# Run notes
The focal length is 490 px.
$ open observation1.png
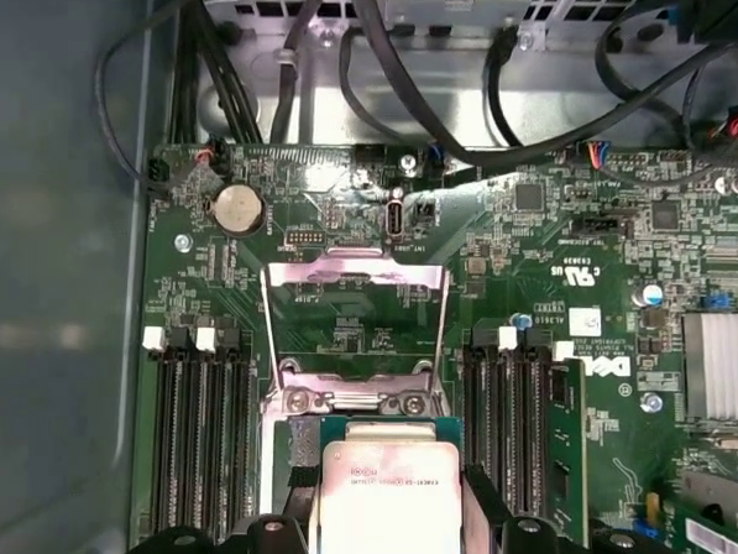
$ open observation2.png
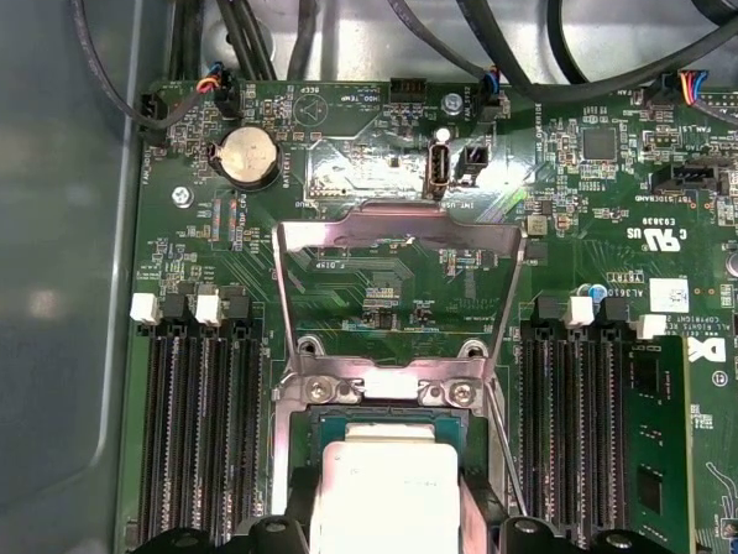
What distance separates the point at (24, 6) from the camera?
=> 119 mm.
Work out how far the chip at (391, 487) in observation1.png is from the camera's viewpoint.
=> 148 mm.
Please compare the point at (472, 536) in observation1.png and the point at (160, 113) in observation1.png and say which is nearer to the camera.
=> The point at (472, 536) in observation1.png.
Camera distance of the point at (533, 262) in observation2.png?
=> 168 mm.
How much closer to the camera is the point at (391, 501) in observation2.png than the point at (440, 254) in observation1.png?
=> 56 mm.
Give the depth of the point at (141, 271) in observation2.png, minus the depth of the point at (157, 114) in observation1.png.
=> -49 mm.
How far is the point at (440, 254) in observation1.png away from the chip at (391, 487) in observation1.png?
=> 97 mm.
